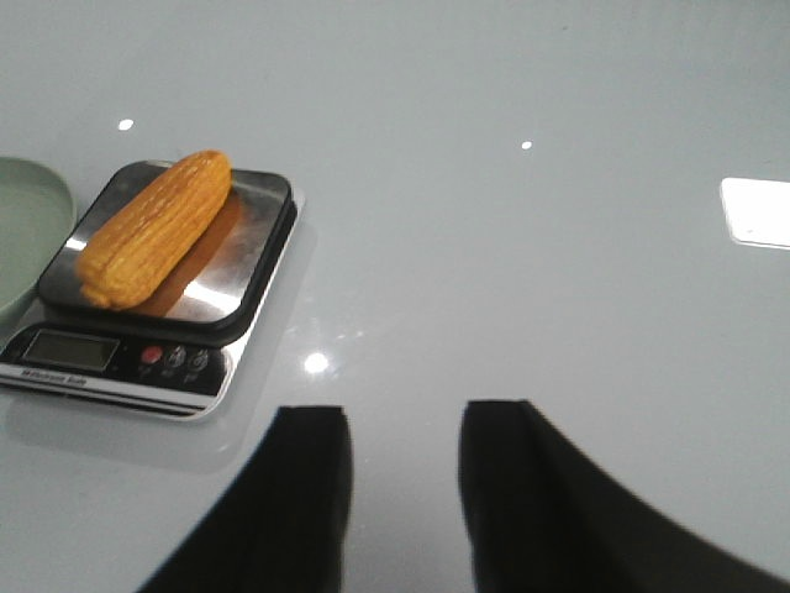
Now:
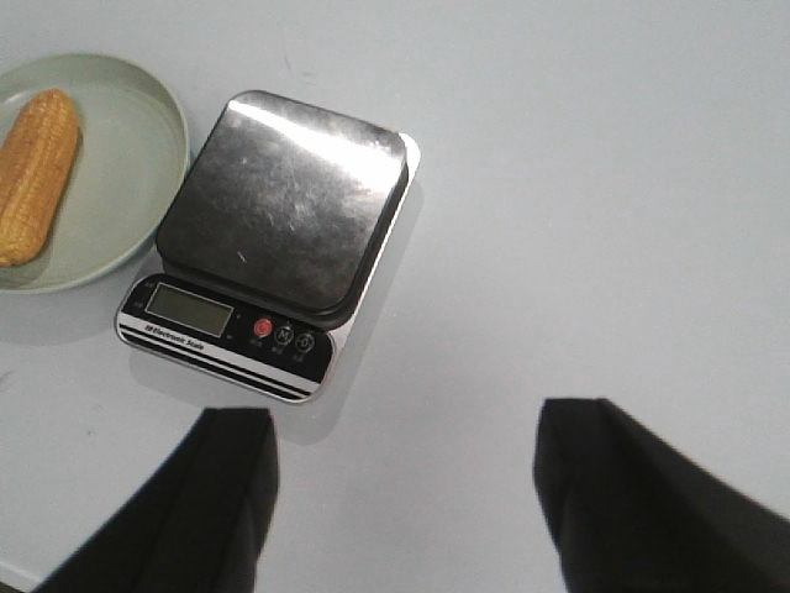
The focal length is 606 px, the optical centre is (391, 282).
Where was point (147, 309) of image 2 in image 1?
[25, 356]
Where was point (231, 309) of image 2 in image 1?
[117, 342]
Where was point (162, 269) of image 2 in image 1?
[44, 318]
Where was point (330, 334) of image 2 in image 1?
[225, 349]
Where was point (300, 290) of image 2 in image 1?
[189, 309]
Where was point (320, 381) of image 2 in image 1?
[216, 394]
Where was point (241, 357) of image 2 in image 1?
[127, 385]
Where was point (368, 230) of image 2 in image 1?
[257, 250]
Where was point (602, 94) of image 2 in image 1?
[465, 144]
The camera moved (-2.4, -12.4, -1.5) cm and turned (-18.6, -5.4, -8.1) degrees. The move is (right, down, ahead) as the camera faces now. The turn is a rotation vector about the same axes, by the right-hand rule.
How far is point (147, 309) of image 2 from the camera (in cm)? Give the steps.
Match in image 1: (25, 356)
Lens distortion: small
With the camera's turn undone = (25, 356) rotated by (18.6, 5.4, 8.1) degrees = (98, 111)
Shift in y = 111 - 309 = -198 px
Pixels from centre = 111 - 282 = -171 px
Depth = (focal length * move down - pixels from centre * move ahead) / shift = (606 * (-12.4) - (-171) * (-1.5)) / (-198) = (-7514.4 - 256.5) / (-198) = -7770.9 / (-198) = 39.2 cm
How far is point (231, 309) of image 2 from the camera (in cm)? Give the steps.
Match in image 1: (117, 342)
Lens distortion: small
With the camera's turn undone = (117, 342) rotated by (18.6, 5.4, 8.1) degrees = (185, 109)
Shift in y = 109 - 309 = -200 px
Pixels from centre = 109 - 282 = -173 px
Depth = (focal length * move down - pixels from centre * move ahead) / shift = (606 * (-12.4) - (-173) * (-1.5)) / (-200) = (-7514.4 - 259.5) / (-200) = -7773.9 / (-200) = 38.9 cm
